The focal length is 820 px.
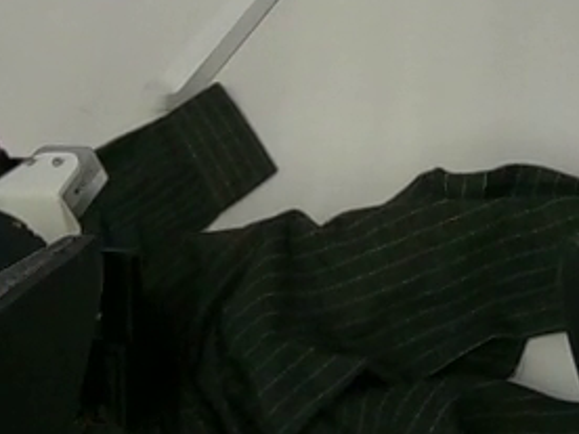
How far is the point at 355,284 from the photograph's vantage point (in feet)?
1.58

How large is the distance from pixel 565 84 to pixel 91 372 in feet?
1.16

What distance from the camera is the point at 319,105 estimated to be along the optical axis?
62.5 centimetres

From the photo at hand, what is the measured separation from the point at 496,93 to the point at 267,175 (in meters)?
0.18

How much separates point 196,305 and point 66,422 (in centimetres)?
39.2

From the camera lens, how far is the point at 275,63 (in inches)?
26.16

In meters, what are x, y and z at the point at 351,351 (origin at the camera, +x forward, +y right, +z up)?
(0.474, 0.036, -0.075)

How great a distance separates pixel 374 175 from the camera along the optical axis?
0.58 m

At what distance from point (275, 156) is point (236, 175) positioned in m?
0.03

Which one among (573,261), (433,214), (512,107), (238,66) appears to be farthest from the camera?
(238,66)

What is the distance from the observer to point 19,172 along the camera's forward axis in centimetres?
46.7

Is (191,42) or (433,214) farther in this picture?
(191,42)

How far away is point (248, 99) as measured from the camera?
0.66 m

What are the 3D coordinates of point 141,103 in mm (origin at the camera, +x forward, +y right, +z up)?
(707, -126, 98)

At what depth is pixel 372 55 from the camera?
0.63 meters

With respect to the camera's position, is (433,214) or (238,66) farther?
(238,66)

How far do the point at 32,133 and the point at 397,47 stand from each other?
1.118 ft

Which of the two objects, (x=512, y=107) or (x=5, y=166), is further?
(x=512, y=107)

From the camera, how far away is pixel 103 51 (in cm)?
75.9

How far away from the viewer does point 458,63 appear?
23.28 inches

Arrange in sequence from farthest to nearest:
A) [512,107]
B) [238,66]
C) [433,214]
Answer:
[238,66] > [512,107] > [433,214]

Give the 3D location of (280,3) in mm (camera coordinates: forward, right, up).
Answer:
(696, -8, 184)

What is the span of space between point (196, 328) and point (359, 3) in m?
0.30
